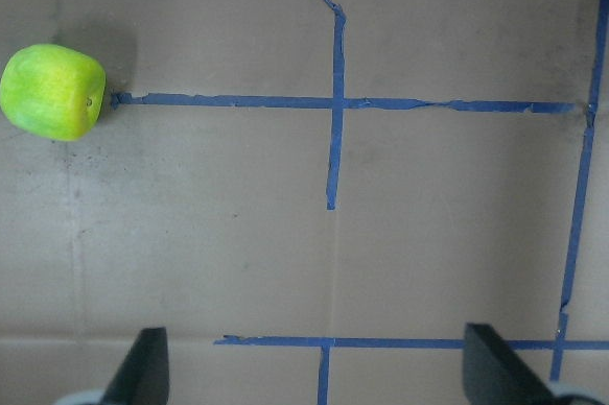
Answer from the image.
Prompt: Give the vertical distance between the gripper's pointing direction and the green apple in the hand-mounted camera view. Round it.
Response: That's 4 in up, gripper frame.

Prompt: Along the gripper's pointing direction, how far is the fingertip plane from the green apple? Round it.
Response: Around 9 in to go.

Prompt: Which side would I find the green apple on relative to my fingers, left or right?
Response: Left, as far as I can tell.

